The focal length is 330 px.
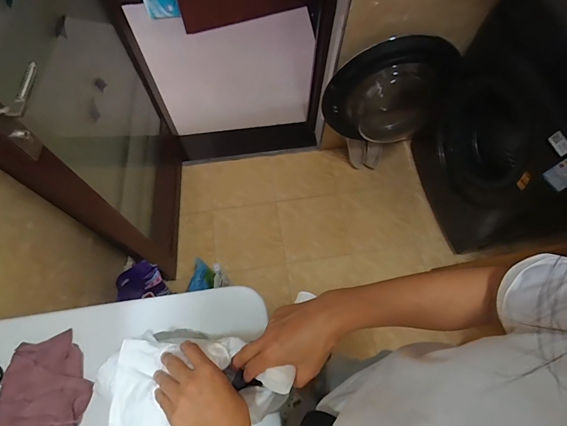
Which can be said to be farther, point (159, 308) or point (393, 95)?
point (393, 95)

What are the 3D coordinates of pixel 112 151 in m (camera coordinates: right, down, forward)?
(-0.741, -0.265, 1.419)

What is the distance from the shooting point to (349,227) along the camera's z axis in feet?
4.929

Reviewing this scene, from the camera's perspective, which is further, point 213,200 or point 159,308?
point 213,200

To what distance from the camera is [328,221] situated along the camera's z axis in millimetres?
1526

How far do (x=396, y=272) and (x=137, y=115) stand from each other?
1247 millimetres

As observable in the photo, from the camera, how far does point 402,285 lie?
0.386m

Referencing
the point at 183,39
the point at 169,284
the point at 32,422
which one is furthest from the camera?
the point at 183,39

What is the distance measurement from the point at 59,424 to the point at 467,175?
4.488 feet

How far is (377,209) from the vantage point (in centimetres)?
152.6

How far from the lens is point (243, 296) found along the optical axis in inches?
22.73

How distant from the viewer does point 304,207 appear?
1.553m

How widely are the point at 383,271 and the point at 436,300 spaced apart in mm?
1086

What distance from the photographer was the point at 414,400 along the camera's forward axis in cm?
28.6

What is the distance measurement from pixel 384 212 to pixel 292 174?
19.18 inches

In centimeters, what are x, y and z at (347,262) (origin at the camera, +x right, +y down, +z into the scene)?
(27.5, 21.1, 140.5)

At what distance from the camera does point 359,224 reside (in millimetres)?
1508

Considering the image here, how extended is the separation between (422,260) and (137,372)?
1.264m

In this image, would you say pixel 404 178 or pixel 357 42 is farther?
pixel 404 178

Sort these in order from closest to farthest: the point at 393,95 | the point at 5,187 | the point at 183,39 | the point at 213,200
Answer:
the point at 5,187 → the point at 393,95 → the point at 213,200 → the point at 183,39

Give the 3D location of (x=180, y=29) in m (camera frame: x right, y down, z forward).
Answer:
(-0.613, -1.091, 1.952)

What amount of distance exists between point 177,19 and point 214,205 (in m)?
1.164

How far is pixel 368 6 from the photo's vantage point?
1064mm
